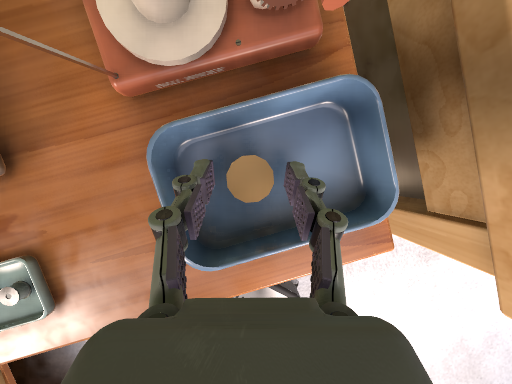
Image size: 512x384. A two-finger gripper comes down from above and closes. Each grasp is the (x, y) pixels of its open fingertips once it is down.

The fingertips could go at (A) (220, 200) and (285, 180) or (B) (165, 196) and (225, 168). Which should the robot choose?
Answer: A

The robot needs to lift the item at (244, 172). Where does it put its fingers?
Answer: [[219, 191], [279, 164]]

